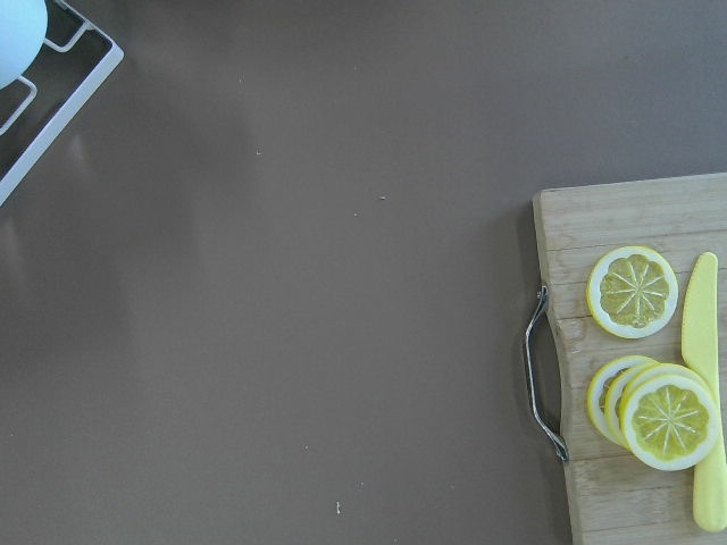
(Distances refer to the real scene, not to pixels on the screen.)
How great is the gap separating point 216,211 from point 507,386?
0.743ft

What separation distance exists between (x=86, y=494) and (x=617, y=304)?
36.3cm

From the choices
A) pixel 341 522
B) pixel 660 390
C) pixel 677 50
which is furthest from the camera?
pixel 677 50

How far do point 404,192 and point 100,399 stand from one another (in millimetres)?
244

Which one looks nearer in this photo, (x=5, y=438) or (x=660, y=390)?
(x=660, y=390)

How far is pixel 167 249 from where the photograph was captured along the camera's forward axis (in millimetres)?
355

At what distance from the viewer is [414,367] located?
35.0 cm

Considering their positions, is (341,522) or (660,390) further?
(341,522)

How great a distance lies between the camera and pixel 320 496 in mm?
344

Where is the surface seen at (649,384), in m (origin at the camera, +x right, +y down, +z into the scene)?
(0.171, 0.065, 0.316)

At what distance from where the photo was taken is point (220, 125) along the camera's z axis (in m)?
0.361

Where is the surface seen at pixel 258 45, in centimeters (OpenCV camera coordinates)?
(-7.3, -15.9, 36.5)

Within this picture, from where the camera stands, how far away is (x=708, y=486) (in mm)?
321

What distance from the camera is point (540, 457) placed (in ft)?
1.134

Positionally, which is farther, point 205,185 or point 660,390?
point 205,185

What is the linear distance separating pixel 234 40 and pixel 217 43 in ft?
0.039

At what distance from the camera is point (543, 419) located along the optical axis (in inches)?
13.65

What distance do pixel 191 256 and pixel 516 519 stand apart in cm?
27.5

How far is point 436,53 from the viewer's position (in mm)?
365

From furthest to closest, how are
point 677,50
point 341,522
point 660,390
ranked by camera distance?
1. point 677,50
2. point 341,522
3. point 660,390

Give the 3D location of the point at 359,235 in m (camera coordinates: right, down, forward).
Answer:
(-0.003, -0.027, 0.356)

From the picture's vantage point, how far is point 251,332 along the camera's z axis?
1.152 ft

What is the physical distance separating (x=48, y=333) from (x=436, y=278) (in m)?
0.261
